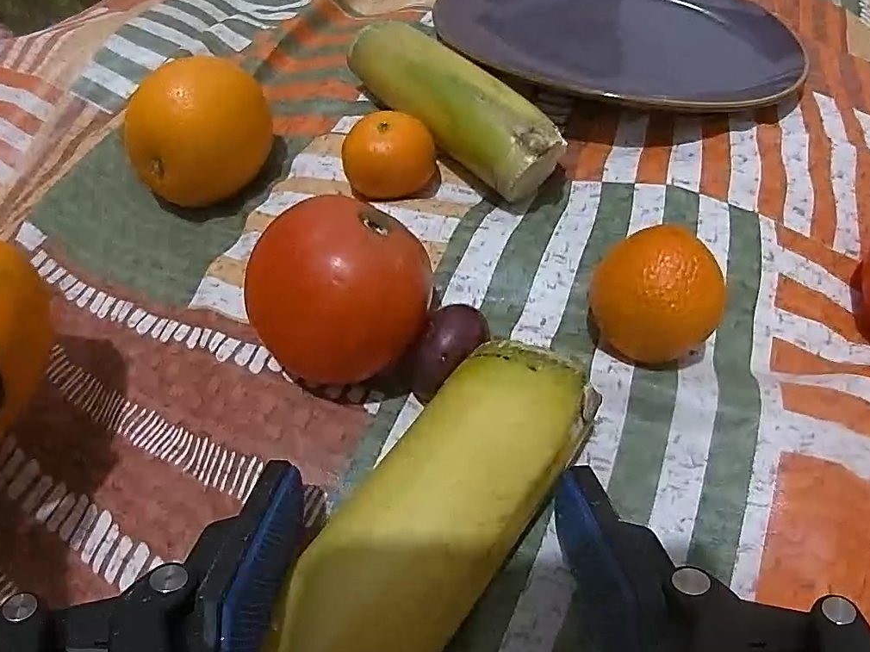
In a Ken Burns effect going from the plum to the orange seen at (199, 131), does the view drift left or right?
Left
A curtain is raised over the photo from its bottom edge. Which of the big tomato seen at (337, 292) or the orange seen at (199, 131) gets covered first?
The big tomato
Tapping the orange seen at (199, 131) on its right side as the camera sees it: will that move the orange seen at (199, 131) away from the corn cob?
Yes
